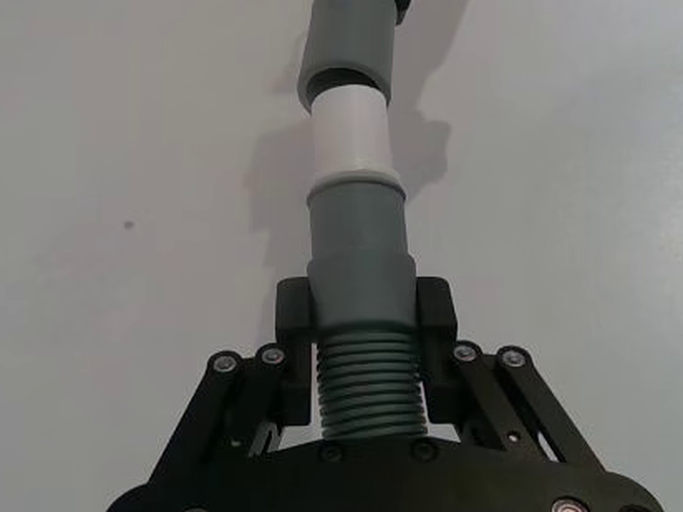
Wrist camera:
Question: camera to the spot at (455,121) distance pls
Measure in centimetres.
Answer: 34.2 centimetres

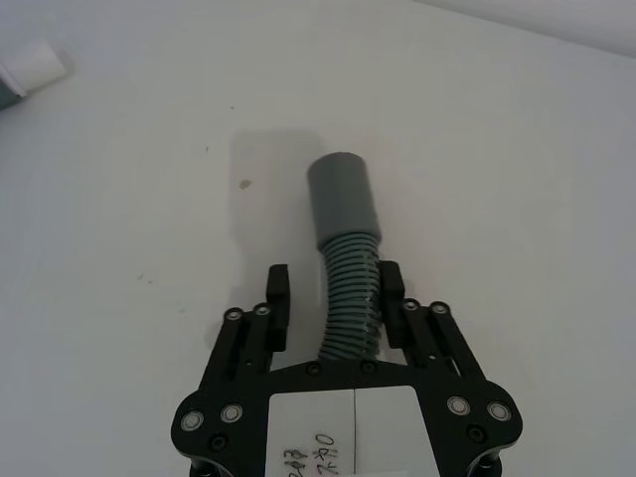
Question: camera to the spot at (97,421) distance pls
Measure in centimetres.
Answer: 16.5 centimetres

